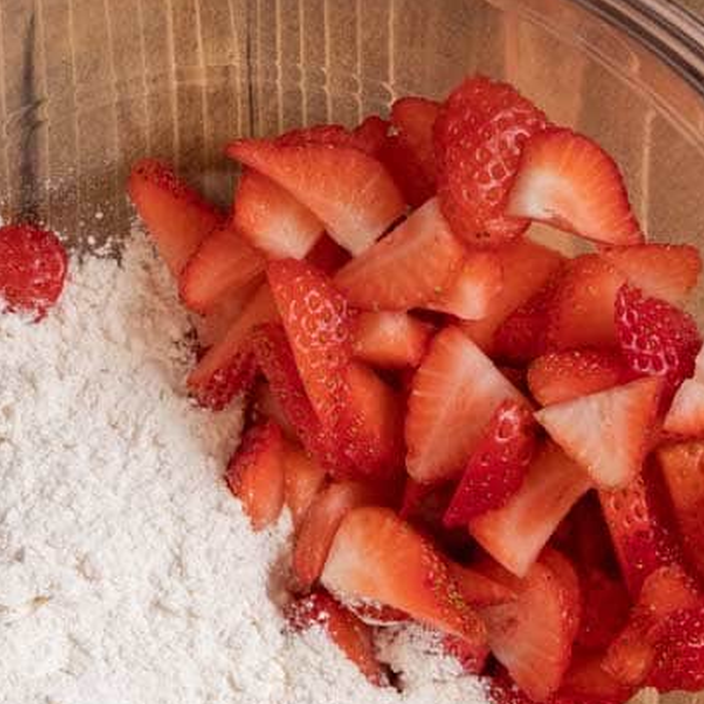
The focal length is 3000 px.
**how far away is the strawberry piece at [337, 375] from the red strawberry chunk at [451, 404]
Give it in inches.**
0.8

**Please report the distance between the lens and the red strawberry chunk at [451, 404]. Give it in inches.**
18.3

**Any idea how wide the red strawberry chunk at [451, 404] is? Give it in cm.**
1.3

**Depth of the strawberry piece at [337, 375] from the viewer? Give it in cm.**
45.7

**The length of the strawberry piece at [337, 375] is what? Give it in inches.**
1.4

